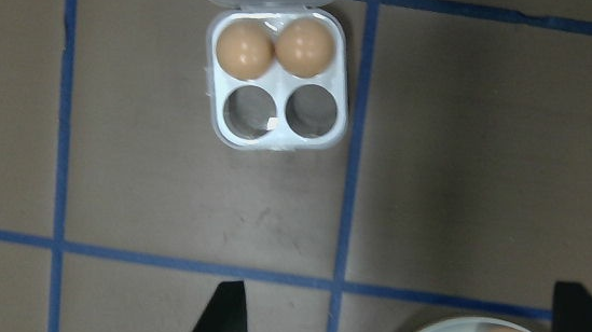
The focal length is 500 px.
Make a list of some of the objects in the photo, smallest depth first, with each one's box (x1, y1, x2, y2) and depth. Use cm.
1. brown egg: [275, 17, 334, 78], 34.2 cm
2. brown egg: [216, 20, 274, 80], 34.3 cm
3. clear plastic egg container: [207, 9, 347, 150], 37.8 cm

